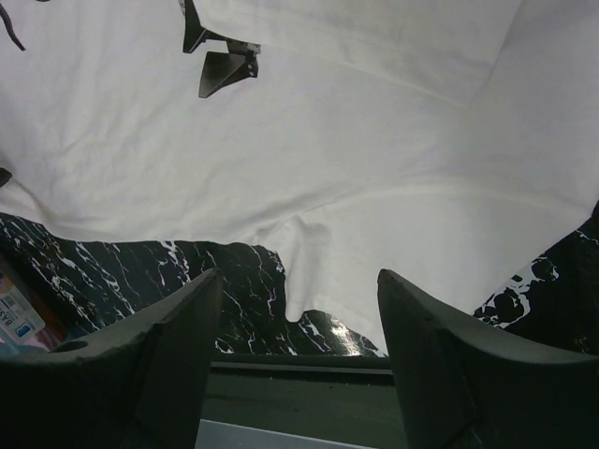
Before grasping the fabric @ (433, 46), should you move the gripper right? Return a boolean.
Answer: true
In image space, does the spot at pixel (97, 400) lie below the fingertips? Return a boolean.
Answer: true
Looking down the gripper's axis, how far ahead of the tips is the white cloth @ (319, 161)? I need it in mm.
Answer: roughly 126 millimeters
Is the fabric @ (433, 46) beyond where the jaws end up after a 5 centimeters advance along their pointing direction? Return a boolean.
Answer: true
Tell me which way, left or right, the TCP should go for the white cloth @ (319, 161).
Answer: right
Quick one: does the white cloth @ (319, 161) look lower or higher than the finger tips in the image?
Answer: higher
